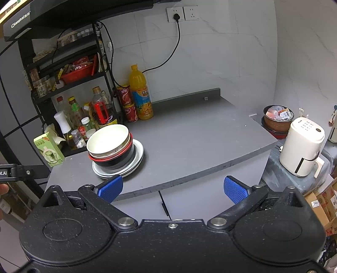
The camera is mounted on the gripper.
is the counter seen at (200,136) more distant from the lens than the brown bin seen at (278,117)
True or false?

false

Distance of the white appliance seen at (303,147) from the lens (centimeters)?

approximately 50.4 centimeters

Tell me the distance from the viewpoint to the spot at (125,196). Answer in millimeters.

approximately 480 millimeters

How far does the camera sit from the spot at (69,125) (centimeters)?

approximately 66.9 centimeters

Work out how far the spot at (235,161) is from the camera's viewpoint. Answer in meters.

approximately 0.512 meters

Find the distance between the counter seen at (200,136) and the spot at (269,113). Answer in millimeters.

approximately 606 millimeters

